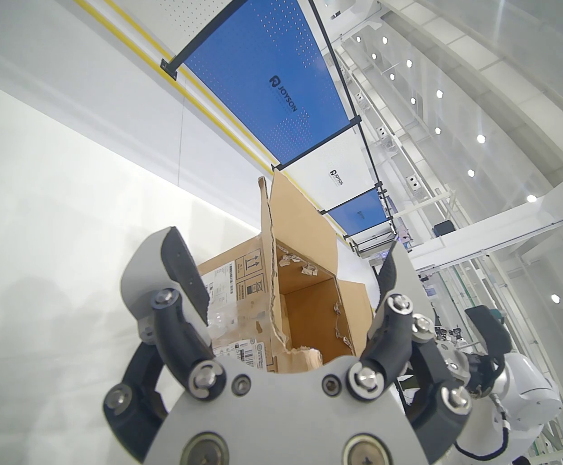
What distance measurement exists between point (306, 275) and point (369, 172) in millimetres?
2980

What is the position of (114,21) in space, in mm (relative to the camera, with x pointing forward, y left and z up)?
(1336, 1133, 1418)

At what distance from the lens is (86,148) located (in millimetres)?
309

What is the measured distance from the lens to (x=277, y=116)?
2.096 m

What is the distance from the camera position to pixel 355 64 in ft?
20.944

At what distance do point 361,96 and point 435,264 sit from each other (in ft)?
16.951

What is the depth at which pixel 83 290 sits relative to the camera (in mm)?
248

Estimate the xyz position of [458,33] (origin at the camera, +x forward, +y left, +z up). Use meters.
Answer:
(4.778, -4.474, 5.064)

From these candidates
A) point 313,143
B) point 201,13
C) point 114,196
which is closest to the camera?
point 114,196

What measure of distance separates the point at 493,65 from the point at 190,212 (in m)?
7.424

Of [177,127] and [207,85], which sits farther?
[207,85]

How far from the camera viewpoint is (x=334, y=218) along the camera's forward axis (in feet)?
13.510

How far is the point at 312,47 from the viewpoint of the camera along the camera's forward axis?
1.632 meters

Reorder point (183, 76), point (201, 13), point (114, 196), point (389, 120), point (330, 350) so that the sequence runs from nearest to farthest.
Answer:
point (114, 196) < point (330, 350) < point (201, 13) < point (183, 76) < point (389, 120)

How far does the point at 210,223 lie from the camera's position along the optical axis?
18.77 inches

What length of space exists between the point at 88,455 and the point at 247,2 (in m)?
2.106

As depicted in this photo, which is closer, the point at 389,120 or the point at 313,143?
the point at 313,143

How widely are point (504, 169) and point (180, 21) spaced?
697.5cm

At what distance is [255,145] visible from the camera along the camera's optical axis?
93.68 inches

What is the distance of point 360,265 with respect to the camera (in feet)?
17.314

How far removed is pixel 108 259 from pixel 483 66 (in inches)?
296.60

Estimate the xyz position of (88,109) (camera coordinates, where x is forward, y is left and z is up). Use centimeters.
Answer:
(97.6, 91.5, 58.0)

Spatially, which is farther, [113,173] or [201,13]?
[201,13]
